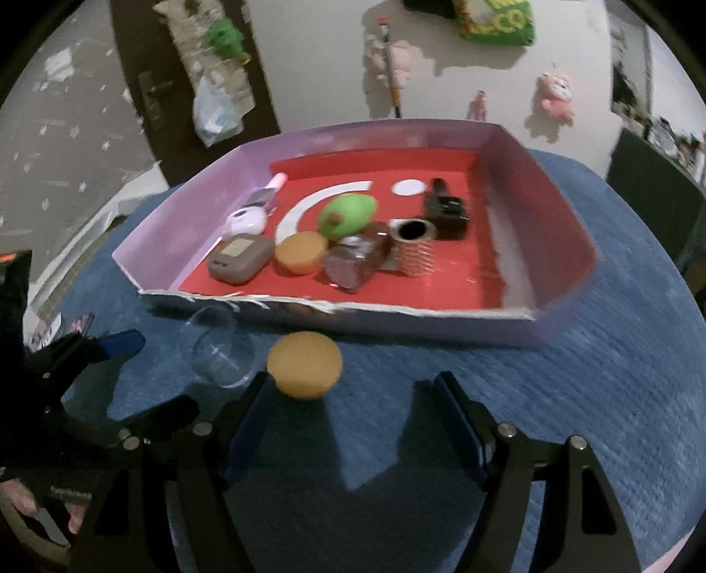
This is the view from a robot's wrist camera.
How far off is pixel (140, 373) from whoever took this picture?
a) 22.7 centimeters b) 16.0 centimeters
b
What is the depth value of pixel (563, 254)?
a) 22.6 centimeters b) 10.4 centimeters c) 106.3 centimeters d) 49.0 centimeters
b
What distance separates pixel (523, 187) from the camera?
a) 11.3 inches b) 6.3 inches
b
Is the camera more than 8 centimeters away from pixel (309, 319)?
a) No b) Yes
b
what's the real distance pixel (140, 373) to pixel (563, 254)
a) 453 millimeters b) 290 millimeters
b
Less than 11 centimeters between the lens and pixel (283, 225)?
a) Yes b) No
b
